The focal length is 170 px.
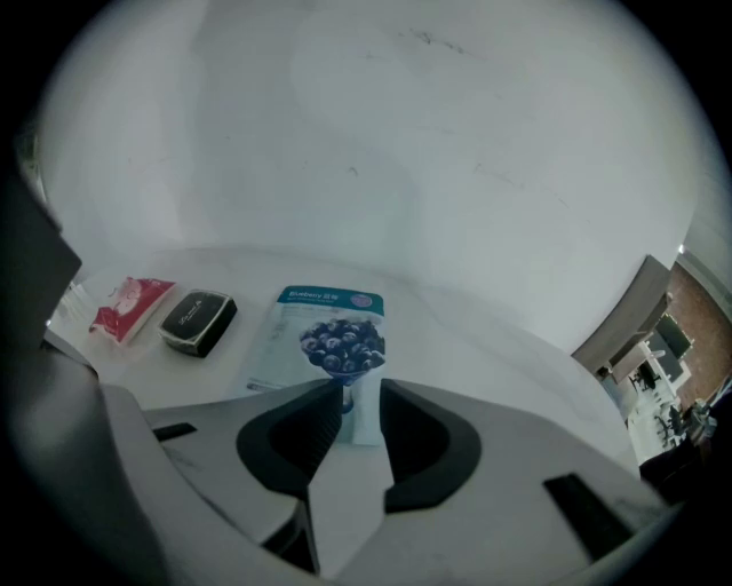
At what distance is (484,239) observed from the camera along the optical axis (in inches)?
8.39

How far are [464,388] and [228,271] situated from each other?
309mm

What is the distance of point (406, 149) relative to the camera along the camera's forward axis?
6.29 inches

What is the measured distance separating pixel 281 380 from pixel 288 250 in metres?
0.193

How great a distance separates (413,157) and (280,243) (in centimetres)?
21.4

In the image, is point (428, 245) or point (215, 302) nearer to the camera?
point (215, 302)

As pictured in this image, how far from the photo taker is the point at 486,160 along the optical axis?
0.153 meters

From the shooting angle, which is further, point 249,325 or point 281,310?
point 281,310

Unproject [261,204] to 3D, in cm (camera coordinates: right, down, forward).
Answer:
(-14.5, -12.4, 20.5)

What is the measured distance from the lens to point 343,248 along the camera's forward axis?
0.240m

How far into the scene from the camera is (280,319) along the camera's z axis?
159mm

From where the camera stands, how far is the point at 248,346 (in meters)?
0.131

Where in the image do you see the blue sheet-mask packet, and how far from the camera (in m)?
(325,343), 0.144 m

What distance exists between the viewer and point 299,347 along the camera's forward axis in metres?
0.140

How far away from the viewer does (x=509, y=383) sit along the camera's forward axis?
127 millimetres

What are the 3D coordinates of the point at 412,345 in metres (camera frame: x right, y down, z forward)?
(0.045, 0.050, 0.156)

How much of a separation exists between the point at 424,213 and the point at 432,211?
11 millimetres

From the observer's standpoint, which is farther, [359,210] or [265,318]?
[359,210]
